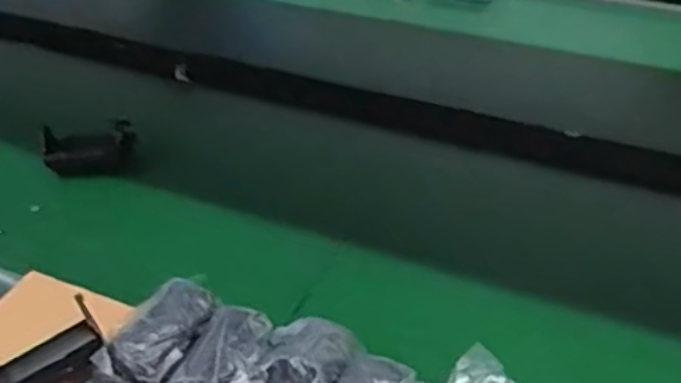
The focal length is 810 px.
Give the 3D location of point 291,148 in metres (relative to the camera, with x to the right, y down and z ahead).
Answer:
(-0.047, -0.043, 0.792)

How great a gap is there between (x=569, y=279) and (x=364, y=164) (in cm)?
22.1

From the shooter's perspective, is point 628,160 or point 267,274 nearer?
point 267,274

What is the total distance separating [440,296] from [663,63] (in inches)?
21.39

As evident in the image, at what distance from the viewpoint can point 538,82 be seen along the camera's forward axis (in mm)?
1016

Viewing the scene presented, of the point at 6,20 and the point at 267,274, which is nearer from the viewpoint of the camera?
the point at 267,274

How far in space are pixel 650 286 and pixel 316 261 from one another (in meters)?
0.311

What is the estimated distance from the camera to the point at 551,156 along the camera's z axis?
2.402 ft

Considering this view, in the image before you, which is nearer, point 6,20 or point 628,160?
point 628,160

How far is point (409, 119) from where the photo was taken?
0.761m

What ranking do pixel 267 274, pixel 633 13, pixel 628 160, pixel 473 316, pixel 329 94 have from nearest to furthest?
1. pixel 473 316
2. pixel 267 274
3. pixel 628 160
4. pixel 329 94
5. pixel 633 13

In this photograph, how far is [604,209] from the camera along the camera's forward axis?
0.722 m

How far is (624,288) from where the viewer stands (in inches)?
28.07

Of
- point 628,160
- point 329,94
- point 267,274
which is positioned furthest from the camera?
point 329,94

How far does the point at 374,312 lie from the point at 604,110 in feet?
1.873

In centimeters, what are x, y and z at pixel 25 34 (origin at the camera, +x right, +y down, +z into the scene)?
(-37.1, -18.6, 96.6)

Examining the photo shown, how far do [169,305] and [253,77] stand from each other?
357 mm

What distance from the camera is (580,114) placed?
1.028 metres

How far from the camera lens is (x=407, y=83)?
1.068 metres

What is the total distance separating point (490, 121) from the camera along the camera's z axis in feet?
2.417

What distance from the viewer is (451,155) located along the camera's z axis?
76.2 centimetres

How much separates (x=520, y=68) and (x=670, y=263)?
0.389 m

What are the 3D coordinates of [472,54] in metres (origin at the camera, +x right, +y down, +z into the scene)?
(0.167, -0.173, 1.013)
